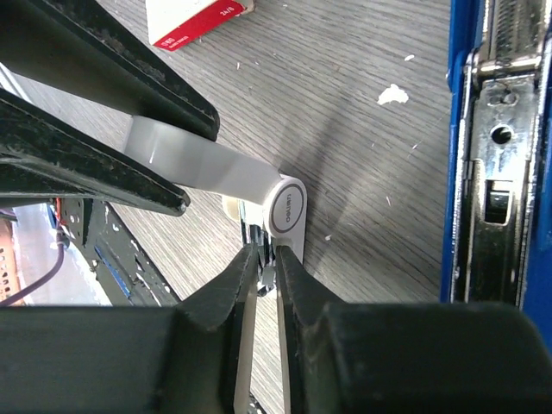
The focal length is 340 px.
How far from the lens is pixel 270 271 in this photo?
14.4 cm

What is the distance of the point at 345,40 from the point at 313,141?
0.132ft

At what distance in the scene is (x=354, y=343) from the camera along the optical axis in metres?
0.032

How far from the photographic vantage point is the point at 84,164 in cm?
7.5

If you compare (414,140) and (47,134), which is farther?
(414,140)

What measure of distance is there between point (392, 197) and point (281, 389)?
130mm

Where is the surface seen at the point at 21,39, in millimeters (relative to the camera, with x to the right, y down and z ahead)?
(-63, -43, 85)

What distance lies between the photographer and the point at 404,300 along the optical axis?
129mm

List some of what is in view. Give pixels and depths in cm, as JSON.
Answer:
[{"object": "red-and-white box", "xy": [199, 17], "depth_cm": 15.8}, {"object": "counter", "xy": [362, 172], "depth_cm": 13.1}]

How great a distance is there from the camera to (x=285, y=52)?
14.6 centimetres

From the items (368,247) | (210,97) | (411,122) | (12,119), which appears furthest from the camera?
(210,97)

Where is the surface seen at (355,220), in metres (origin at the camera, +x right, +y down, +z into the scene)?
(0.034, 0.004, 0.137)

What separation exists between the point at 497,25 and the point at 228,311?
0.087 metres

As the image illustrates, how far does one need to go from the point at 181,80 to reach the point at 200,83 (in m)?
0.110

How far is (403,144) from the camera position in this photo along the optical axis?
0.388 feet

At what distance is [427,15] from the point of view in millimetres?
105

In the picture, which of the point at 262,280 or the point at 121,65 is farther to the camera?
the point at 262,280

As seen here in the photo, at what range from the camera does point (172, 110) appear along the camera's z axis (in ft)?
0.297
